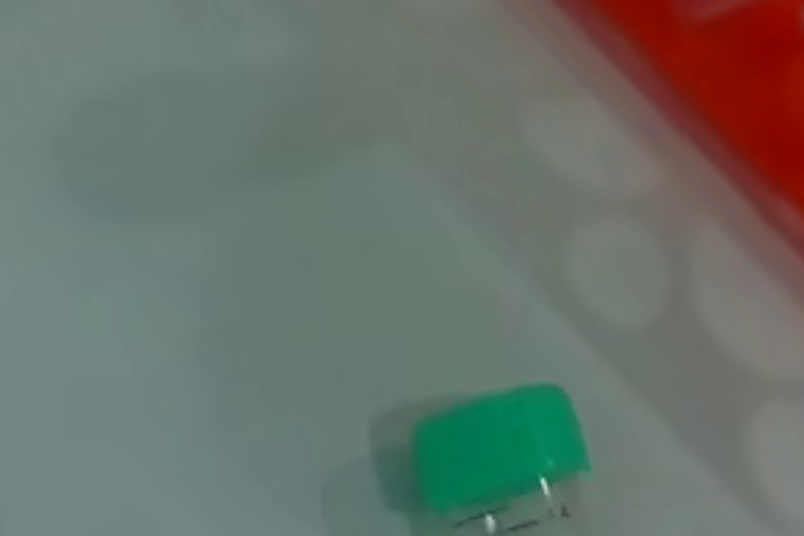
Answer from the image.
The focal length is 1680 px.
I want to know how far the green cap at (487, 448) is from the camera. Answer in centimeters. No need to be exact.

I'd say 20 cm.

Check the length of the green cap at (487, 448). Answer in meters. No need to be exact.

close to 0.02 m

